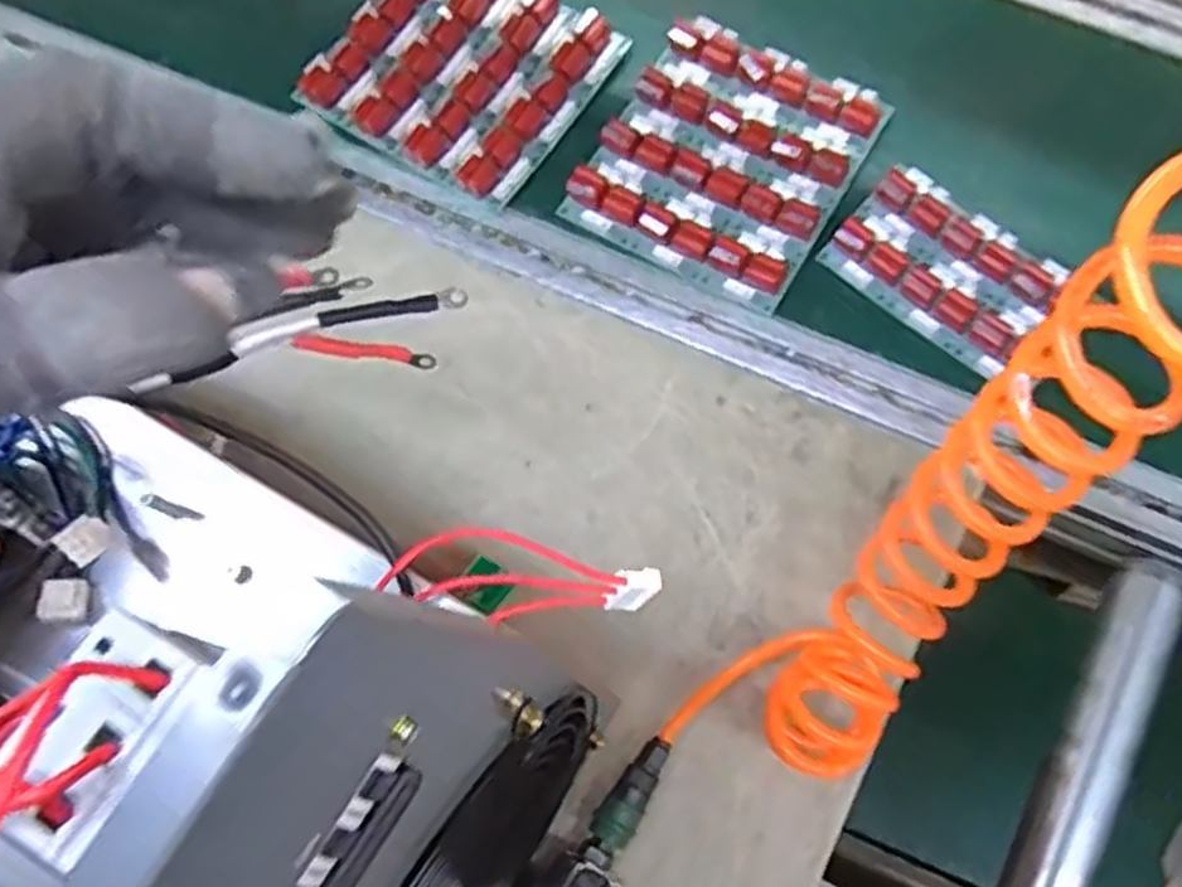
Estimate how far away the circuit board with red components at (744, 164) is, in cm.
66.5
